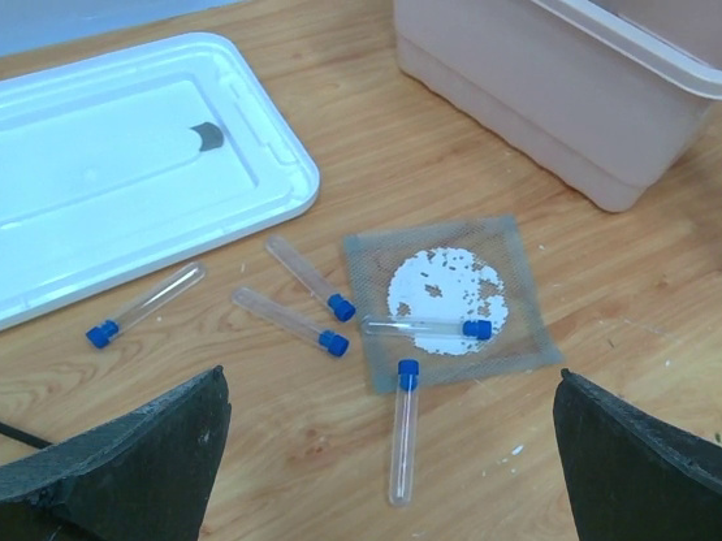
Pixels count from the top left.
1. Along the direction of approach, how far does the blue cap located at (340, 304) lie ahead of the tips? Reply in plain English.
Ignoring sideways offset, the blue cap located at (340, 304) is ahead of the fingertips along the gripper's pointing direction by 6.3 in.
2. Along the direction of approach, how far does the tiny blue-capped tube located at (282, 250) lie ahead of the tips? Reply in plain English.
Ignoring sideways offset, the tiny blue-capped tube located at (282, 250) is ahead of the fingertips along the gripper's pointing direction by 8.1 in.
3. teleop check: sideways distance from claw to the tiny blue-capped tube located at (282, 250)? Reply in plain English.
The lateral move that lines the hand up with the tiny blue-capped tube located at (282, 250) is 3.2 in to the left.
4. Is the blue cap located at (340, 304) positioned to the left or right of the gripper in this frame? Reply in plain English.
To line up with the blue cap located at (340, 304), the gripper must shift left.
